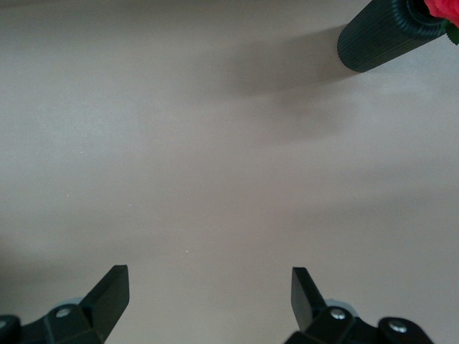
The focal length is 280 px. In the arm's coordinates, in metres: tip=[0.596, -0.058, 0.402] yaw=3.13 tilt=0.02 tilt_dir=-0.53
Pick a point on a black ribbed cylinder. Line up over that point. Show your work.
Black ribbed cylinder: at (389, 28)
Where the gripper would land: (227, 181)
Gap right in the image ≈ 0.225 m
Gap up in the image ≈ 0.229 m
Image right, in the arm's axes = (cos(yaw), sin(yaw)) = (cos(3.13), sin(3.13)) = (-1.000, 0.012)
Image up, in the arm's axes = (-sin(yaw), cos(yaw)) = (-0.012, -1.000)
Move = gap right * image right + gap up * image up = 0.225 * (-1.000, 0.012) + 0.229 * (-0.012, -1.000) = (-0.228, -0.226) m
New position = tip + move = (0.596, -0.058) + (-0.228, -0.226) = (0.368, -0.284) m
Length of the move = sqrt((-0.228)^2 + (-0.226)^2) = 0.321 m
Lined up already (within 0.02 m)? 0.321 >= 0.02, so no
